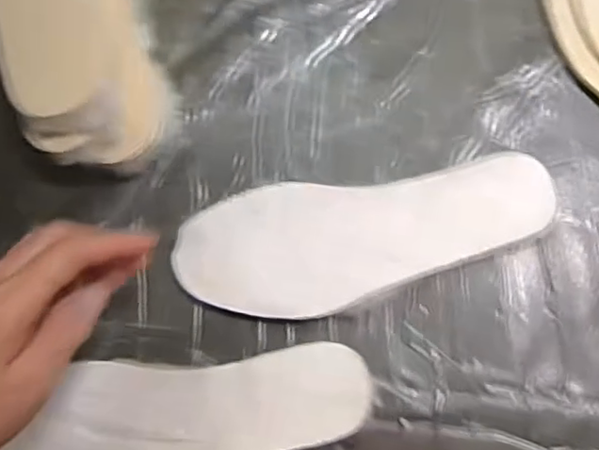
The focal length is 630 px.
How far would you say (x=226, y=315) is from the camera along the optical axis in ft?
1.441

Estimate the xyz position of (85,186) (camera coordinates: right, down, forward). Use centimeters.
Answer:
(-15.0, -2.7, 46.3)

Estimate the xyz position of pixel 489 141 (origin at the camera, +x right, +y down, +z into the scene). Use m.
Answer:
(0.136, -0.059, 0.433)

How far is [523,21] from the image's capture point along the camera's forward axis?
1.448 feet

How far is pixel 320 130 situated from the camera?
45.0 centimetres

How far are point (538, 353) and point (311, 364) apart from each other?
151mm

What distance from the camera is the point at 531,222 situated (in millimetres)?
405

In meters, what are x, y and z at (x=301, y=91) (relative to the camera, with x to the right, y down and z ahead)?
(0.003, -0.097, 0.457)

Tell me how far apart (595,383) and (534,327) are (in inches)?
2.08

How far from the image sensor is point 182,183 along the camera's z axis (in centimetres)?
45.7

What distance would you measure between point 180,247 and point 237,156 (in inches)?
3.06

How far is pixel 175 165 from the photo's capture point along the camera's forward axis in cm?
46.0

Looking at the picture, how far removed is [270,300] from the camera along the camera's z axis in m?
0.422

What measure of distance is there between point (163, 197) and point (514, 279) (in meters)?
0.253

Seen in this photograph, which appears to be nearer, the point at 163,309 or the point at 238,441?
the point at 238,441

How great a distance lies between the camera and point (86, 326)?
32.2 centimetres

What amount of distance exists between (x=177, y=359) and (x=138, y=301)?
0.161 feet

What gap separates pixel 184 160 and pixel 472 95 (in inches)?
8.33

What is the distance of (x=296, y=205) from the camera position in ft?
1.391

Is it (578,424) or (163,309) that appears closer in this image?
(578,424)
